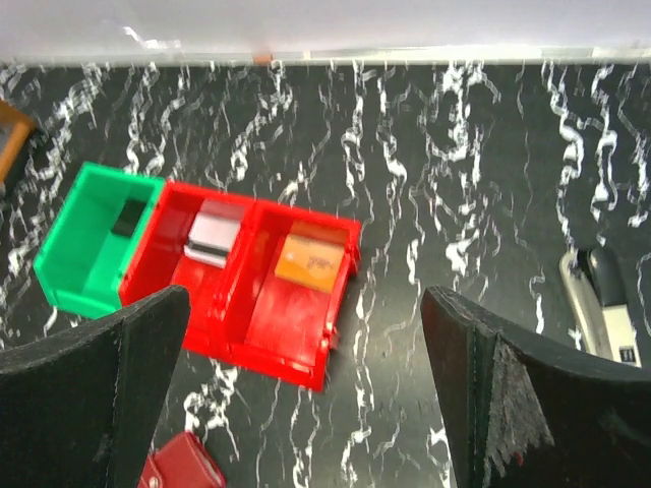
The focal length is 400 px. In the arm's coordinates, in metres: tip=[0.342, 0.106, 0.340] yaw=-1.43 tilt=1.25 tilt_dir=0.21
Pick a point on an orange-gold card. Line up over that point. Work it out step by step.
Orange-gold card: pixel (314, 265)
Where the gripper would land: (367, 362)
Gap right in the picture ≈ -0.058 m
Gap up in the picture ≈ 0.114 m
Picture right, in the arm's axes = (cos(yaw), sin(yaw)) = (cos(-1.43), sin(-1.43)) = (0.140, -0.990)
Picture up, in the arm's axes = (-sin(yaw), cos(yaw)) = (0.990, 0.140)
Move = gap right · picture right + gap up · picture up = -0.058 · (0.140, -0.990) + 0.114 · (0.990, 0.140) = (0.105, 0.073) m
New position = tip + move = (0.342, 0.106) + (0.105, 0.073) = (0.447, 0.179) m
Distance to move = √(0.105² + 0.073²) = 0.128 m
Lined up already (within 0.02 m)? 0.128 ≥ 0.02, so no
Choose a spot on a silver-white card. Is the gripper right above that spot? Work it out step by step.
Silver-white card: pixel (212, 235)
Where the gripper would land: (367, 362)
Gap right in the picture ≈ -0.190 m
Gap up in the picture ≈ 0.160 m
Picture right, in the arm's axes = (cos(yaw), sin(yaw)) = (cos(-1.43), sin(-1.43)) = (0.140, -0.990)
Picture up, in the arm's axes = (-sin(yaw), cos(yaw)) = (0.990, 0.140)
Move = gap right · picture right + gap up · picture up = -0.190 · (0.140, -0.990) + 0.160 · (0.990, 0.140) = (0.132, 0.210) m
New position = tip + move = (0.342, 0.106) + (0.132, 0.210) = (0.474, 0.316) m
Distance to move = √(0.132² + 0.210²) = 0.248 m
Lined up (within 0.02 m)? 0.248 ≥ 0.02, so no
